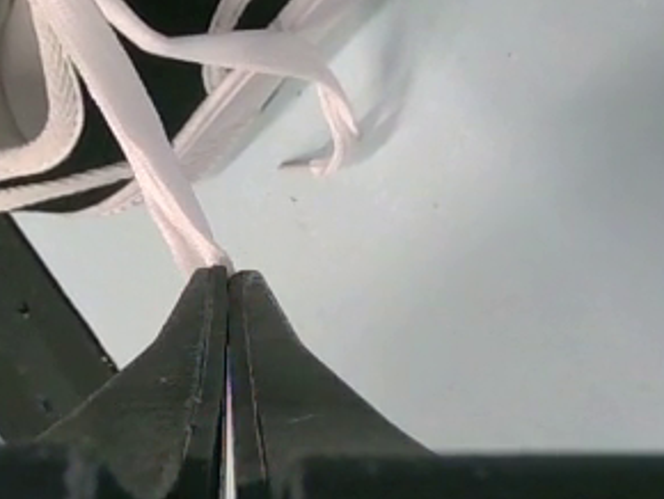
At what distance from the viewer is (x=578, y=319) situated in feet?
0.737

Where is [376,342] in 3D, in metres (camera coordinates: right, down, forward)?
(0.012, 0.027, 0.268)

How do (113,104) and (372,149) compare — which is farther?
(372,149)

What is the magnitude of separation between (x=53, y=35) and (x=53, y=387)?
0.250 m

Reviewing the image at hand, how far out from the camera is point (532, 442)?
0.249 meters

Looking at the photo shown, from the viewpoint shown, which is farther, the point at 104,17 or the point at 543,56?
the point at 543,56

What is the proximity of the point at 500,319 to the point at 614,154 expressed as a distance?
5.6 centimetres

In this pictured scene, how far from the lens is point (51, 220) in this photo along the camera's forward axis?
1.133 ft

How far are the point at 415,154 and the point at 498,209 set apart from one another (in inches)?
0.99

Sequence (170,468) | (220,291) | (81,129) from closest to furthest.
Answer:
(170,468) < (220,291) < (81,129)

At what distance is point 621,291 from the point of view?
0.215 metres

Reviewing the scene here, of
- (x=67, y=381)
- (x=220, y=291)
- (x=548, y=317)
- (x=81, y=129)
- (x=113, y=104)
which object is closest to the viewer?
(x=220, y=291)

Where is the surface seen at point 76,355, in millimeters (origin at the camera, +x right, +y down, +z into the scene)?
(-107, 44, 370)

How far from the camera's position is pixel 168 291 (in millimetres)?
319

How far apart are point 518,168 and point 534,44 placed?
0.099 feet

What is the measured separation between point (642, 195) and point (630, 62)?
0.097 ft

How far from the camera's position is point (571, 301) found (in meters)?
0.223

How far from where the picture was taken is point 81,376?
0.375 meters

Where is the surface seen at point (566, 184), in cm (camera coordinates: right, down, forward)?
(5.3, -1.5, 21.2)

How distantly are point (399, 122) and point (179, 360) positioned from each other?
142mm

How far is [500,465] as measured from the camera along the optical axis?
3.5cm

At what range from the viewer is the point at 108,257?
13.07 inches
